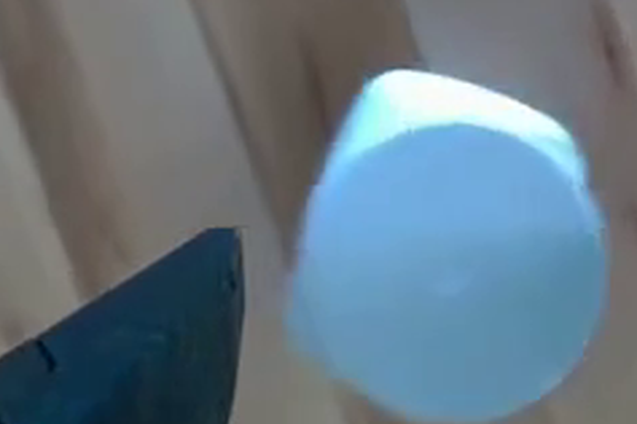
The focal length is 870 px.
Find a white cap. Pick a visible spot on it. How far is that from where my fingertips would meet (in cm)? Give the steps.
Where the fingertips would meet: at (469, 261), depth ≈ 10.9 cm
White cap: at (450, 288), depth ≈ 11.0 cm
Forward = object depth - fingertip depth = 11.0 - 10.9 = 0.1 cm
Right of the fingertips ≈ -0.2 cm
Down from the fingertips ≈ 0.4 cm
Distance = √(forward² + right² + down²) = √(0.1² + (-0.2)² + 0.4²) = 0.5 cm
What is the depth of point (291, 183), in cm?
19.1
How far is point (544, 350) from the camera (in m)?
0.111
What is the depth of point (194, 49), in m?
0.190
